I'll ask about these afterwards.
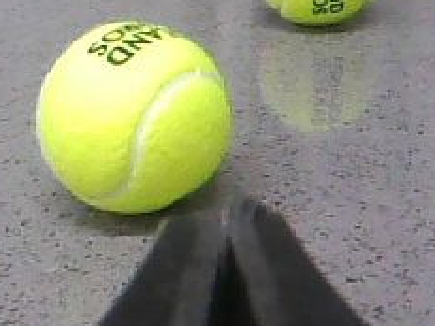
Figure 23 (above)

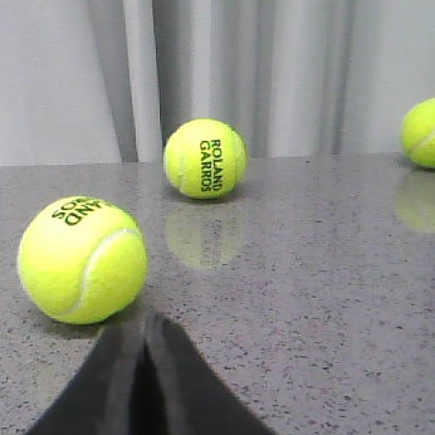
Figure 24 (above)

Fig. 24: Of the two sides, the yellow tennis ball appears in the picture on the left.
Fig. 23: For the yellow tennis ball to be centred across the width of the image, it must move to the right.
